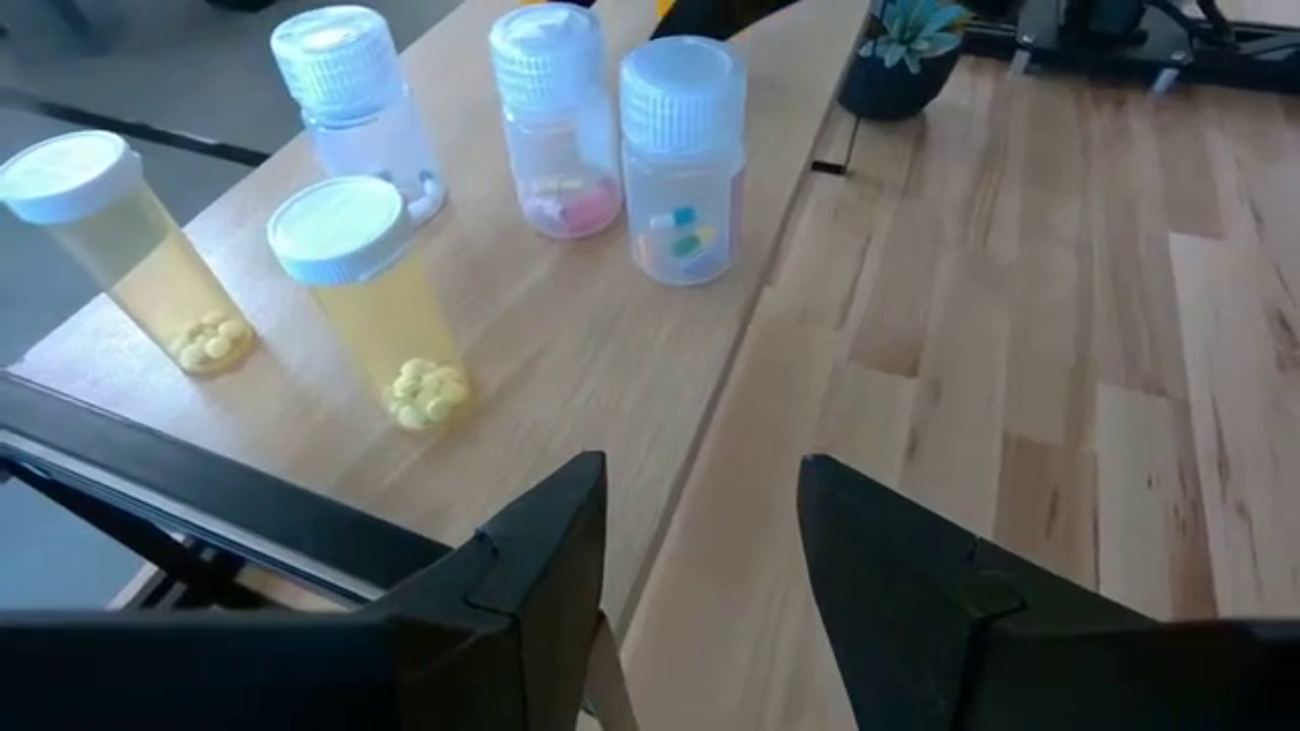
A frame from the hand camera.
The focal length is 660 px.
Prompt: Tell me how far into the scene the yellow medicine bottle located at x=340, y=230 sits, measured from the camera. Answer in mm.
Response: 125 millimetres

Prompt: Determine the length of the yellow medicine bottle located at x=340, y=230. Answer in mm.
Response: 63 millimetres

Prompt: Jaw opening for the yellow medicine bottle located at x=340, y=230? Answer in mm.
Response: 25 millimetres

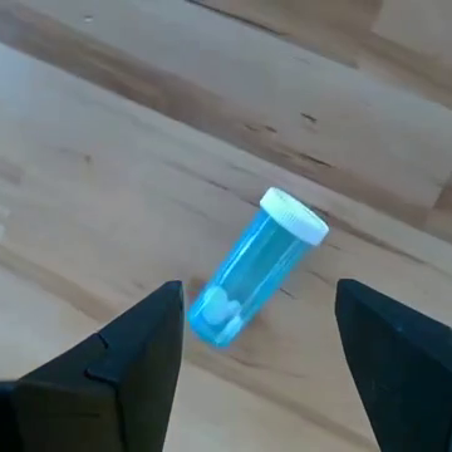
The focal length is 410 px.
Prompt: Tell me how far into the scene the white-capped blue bottle sits, measured from the camera. Answer in mm.
Response: 149 millimetres

Prompt: Determine the length of the white-capped blue bottle. Answer in mm.
Response: 65 millimetres

Prompt: Jaw opening for the white-capped blue bottle? Answer in mm.
Response: 23 millimetres

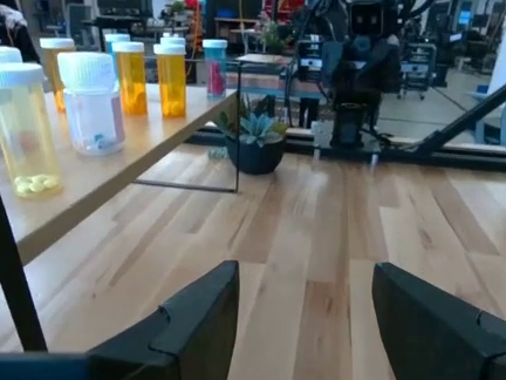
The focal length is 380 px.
Prompt: Tell me how far into the scene the yellow pill bottle located at x=14, y=94 sits, measured from the camera. Answer in mm.
Response: 169 millimetres

Prompt: Jaw opening for the white cap located at x=84, y=68? Answer in mm.
Response: 31 millimetres

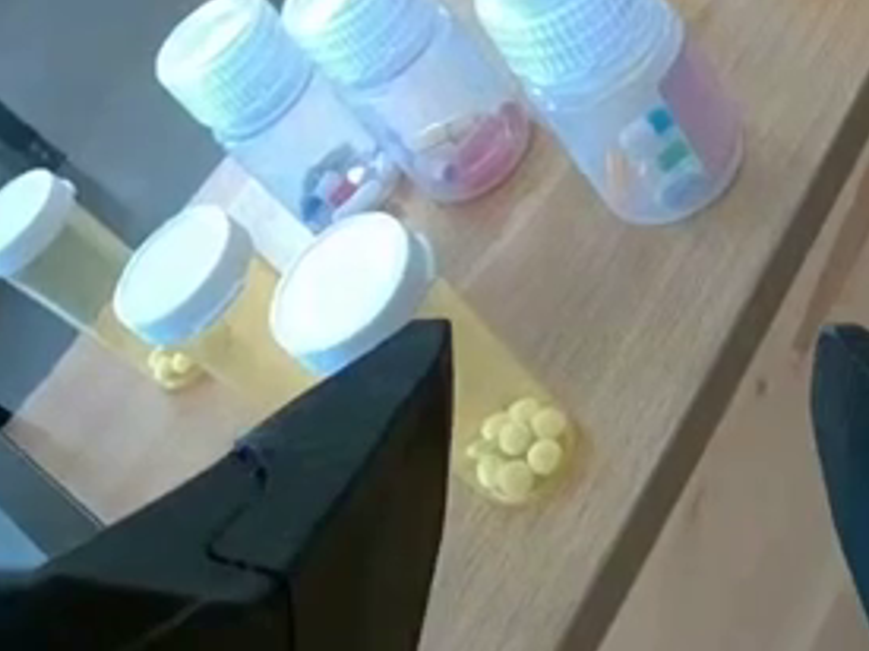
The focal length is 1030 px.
Prompt: Tell me how far into the scene the white ribbed cap located at x=232, y=71 sits, measured from the camera. Answer in mm.
Response: 241 millimetres

Prompt: Jaw opening for the white ribbed cap located at x=232, y=71? Answer in mm.
Response: 33 millimetres

